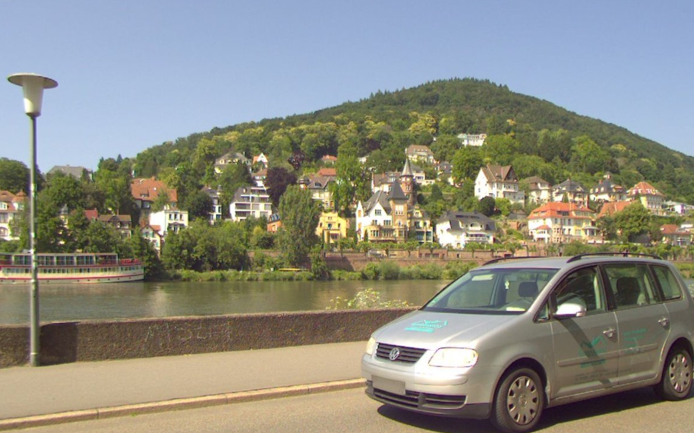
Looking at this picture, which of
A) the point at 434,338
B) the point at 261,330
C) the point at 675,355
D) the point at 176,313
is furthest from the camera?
the point at 261,330

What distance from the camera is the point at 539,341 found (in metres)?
5.61

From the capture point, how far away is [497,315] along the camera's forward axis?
20.5 feet

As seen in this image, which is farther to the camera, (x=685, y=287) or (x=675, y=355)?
(x=685, y=287)

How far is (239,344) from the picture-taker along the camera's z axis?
9.83 m

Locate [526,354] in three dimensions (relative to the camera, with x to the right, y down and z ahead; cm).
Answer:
(171, 128, 565)

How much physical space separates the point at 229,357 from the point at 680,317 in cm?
599

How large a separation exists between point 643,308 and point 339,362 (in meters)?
4.08

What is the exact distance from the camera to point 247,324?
9939mm

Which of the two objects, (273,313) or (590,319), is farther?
(273,313)

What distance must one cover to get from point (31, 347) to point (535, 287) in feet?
23.1

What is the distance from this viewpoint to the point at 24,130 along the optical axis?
810 centimetres

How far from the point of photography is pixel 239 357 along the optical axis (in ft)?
28.5

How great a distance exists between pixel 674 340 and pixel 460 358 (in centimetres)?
280

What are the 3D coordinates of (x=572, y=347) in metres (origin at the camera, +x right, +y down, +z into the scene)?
(2.23, 1.27, 5.89)

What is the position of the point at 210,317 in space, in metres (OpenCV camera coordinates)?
(-2.29, 1.63, 9.58)

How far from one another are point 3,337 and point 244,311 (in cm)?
373

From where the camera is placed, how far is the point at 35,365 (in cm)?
783

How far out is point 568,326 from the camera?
5826 millimetres

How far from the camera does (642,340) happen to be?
6495 mm

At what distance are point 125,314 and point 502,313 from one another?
5964 millimetres

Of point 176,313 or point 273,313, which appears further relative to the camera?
point 273,313

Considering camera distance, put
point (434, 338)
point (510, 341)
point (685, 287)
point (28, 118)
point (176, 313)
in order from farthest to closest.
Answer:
point (176, 313), point (28, 118), point (685, 287), point (434, 338), point (510, 341)
